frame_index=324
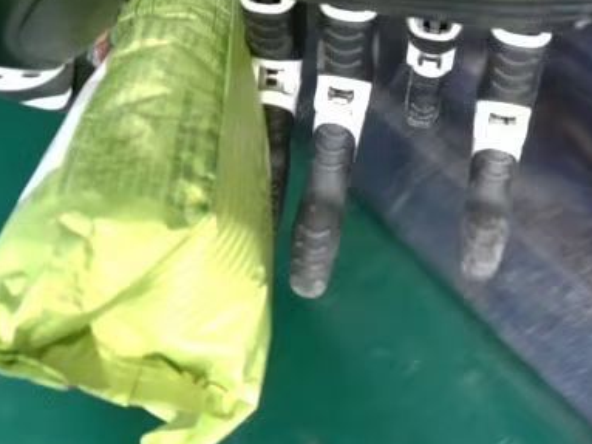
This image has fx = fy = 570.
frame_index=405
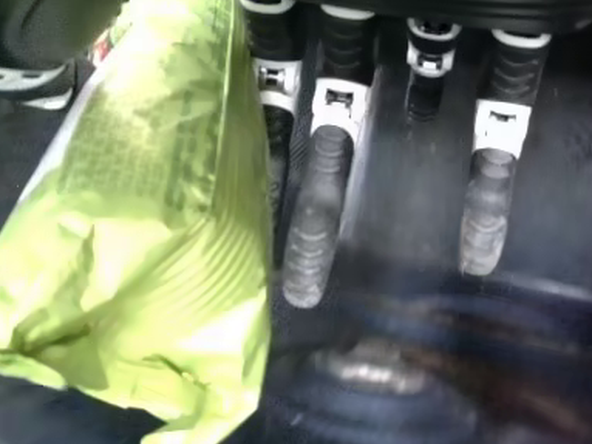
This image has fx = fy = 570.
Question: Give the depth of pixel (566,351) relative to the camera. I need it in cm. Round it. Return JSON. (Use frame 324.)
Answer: {"estimate_cm": 17}

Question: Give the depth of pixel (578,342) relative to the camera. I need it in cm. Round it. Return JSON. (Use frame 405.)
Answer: {"estimate_cm": 30}

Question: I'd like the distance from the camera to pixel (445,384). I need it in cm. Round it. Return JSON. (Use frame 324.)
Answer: {"estimate_cm": 18}

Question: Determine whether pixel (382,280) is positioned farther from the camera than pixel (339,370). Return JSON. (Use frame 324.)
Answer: {"estimate": true}

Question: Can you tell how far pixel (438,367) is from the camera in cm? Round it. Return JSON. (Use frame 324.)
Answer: {"estimate_cm": 19}

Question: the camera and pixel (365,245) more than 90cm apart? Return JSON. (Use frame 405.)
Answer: {"estimate": false}

